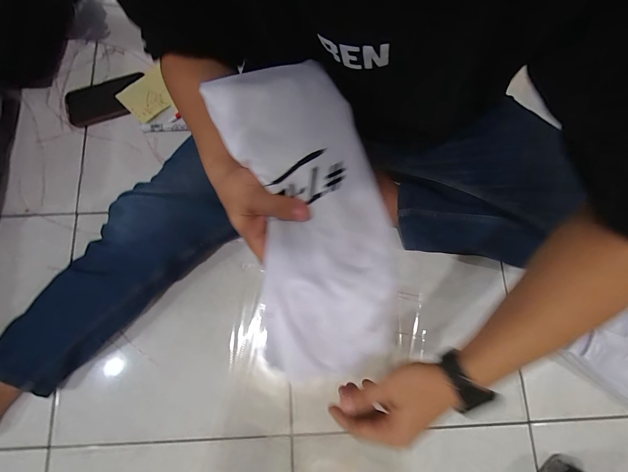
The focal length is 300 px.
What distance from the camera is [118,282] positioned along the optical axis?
458 mm

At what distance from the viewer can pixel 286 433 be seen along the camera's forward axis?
1.642 feet

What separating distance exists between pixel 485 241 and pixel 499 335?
233 millimetres

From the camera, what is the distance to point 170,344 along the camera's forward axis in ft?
1.714

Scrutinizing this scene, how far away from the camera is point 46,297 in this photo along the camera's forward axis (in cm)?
47.3

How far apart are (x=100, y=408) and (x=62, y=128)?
1.745ft

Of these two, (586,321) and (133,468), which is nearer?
(586,321)

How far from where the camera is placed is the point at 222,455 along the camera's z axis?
18.93 inches

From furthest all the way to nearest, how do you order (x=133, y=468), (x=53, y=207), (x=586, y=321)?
(x=53, y=207) > (x=133, y=468) > (x=586, y=321)

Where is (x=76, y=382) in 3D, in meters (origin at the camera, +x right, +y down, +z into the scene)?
(-0.403, 0.249, 0.511)

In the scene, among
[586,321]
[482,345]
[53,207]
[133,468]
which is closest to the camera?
[586,321]

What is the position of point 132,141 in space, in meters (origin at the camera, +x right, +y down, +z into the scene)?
(-0.359, -0.186, 0.594)

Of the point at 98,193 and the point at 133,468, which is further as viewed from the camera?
the point at 98,193

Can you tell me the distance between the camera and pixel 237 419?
49.7 cm

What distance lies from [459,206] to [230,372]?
1.548 ft

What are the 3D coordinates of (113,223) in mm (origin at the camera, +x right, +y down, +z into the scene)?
(-300, -19, 449)

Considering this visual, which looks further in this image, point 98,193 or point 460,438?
point 98,193

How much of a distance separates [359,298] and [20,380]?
1.754 feet

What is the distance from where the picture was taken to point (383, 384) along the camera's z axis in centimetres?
31.8

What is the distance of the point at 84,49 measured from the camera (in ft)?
2.110

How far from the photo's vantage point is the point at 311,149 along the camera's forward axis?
271 millimetres

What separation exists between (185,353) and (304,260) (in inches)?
14.79

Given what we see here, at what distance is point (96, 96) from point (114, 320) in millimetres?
449
